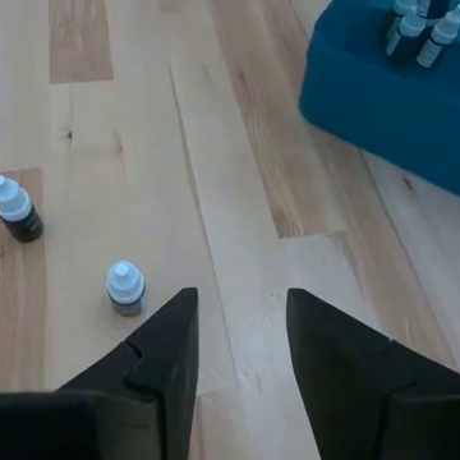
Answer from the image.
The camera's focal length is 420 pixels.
Which way should the wrist shift in the image, left or right, to go from hovering above the small bottle at 445,32 to hovering above the white cap at 127,281?
Answer:
Left
Hit the small bottle at 445,32 sideways toward the nearest side edge of the frame. Which way is that, right or left?
Answer:
Right
Treating the image as a 2D array with row 0 at the bottom, is the small bottle at 445,32 in a lower-numbered row than the white cap at 127,281?
Answer:
No
